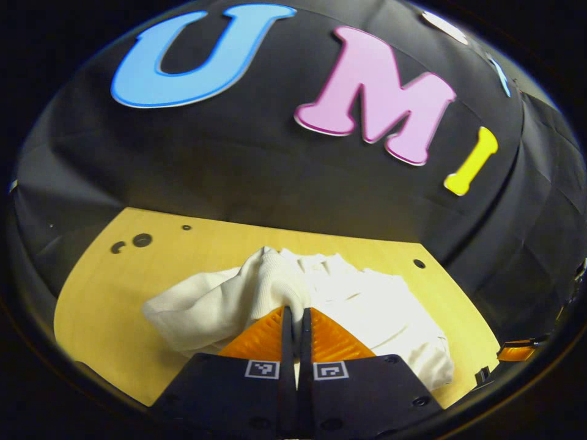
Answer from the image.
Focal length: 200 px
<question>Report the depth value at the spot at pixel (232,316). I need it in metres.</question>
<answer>Approx. 0.146 metres</answer>
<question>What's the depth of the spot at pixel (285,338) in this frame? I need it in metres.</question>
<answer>Approx. 0.087 metres</answer>
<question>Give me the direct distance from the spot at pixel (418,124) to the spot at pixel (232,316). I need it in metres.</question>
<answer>Approx. 0.512 metres</answer>
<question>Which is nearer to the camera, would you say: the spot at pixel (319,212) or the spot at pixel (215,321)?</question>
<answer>The spot at pixel (215,321)</answer>
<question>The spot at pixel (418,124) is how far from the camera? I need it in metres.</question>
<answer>Approx. 0.325 metres</answer>
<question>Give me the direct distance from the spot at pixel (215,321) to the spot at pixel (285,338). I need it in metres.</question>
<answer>Approx. 0.092 metres</answer>
